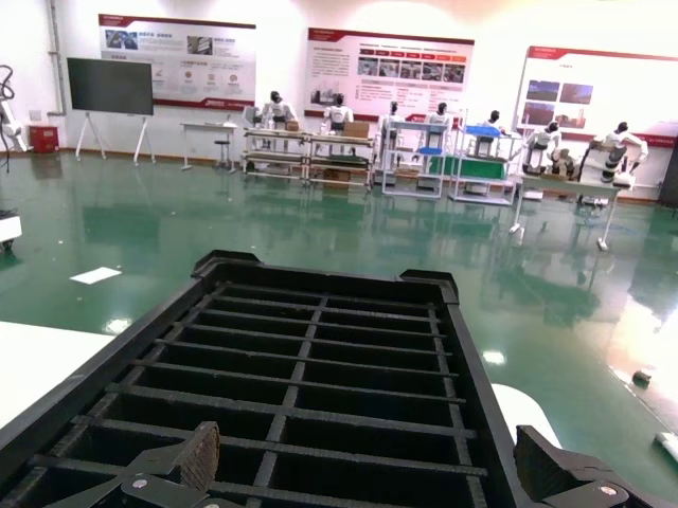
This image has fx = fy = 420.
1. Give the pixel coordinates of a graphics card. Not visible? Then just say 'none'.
none
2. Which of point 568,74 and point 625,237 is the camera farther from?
point 568,74
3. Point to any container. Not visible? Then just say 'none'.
307,372
